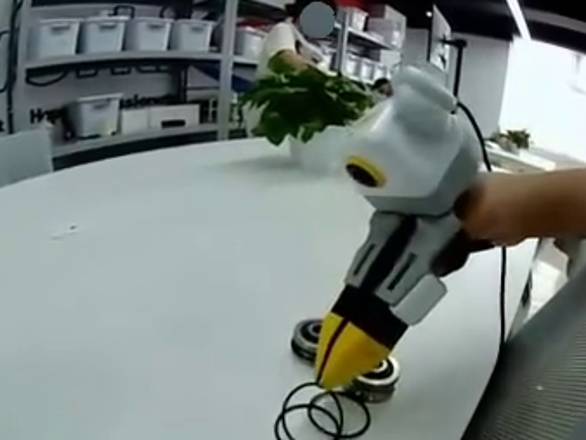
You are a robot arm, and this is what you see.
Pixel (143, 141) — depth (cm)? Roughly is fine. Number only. 271
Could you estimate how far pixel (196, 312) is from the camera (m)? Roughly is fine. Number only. 0.33
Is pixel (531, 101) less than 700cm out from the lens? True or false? true
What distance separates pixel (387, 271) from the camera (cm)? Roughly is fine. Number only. 24
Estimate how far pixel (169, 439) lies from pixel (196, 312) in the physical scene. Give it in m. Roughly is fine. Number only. 0.15
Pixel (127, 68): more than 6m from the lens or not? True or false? false
